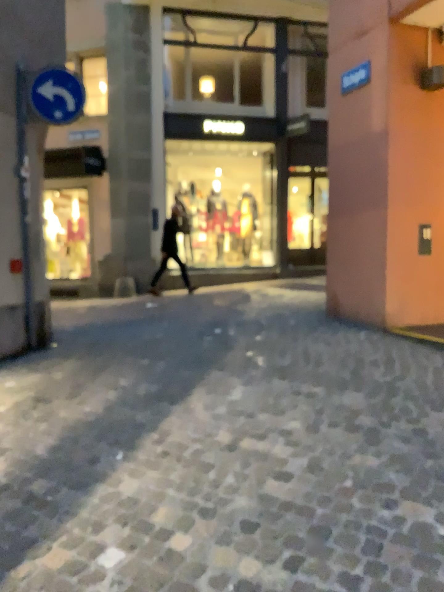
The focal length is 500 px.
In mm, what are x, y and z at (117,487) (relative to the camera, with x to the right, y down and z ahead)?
(-482, 927, 2322)

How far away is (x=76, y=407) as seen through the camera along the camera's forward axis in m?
3.35

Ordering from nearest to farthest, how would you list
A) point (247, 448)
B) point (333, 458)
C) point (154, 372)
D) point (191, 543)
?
point (191, 543) → point (333, 458) → point (247, 448) → point (154, 372)

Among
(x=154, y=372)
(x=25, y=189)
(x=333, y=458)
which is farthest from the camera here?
(x=25, y=189)

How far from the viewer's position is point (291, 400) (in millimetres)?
3219

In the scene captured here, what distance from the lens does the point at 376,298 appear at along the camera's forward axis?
4.84 metres

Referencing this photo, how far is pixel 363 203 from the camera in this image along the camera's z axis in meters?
4.92

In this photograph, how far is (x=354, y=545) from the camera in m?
1.83

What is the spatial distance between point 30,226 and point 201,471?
128 inches

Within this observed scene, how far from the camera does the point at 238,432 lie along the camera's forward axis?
2811 mm

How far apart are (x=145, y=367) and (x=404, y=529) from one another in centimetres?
256

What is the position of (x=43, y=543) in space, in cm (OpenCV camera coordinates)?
(-70, 100, 196)

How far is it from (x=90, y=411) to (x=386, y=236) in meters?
3.16

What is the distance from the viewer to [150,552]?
188 cm

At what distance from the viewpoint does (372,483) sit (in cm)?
221

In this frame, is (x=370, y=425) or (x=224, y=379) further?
(x=224, y=379)

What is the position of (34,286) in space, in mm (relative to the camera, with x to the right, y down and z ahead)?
(-1808, -27, 4820)

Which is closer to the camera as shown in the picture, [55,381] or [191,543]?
[191,543]

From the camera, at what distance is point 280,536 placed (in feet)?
6.28

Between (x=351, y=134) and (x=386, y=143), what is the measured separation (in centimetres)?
44

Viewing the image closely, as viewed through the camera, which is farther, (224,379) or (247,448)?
(224,379)

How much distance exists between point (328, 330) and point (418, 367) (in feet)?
3.98

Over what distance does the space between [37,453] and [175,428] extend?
0.78 meters
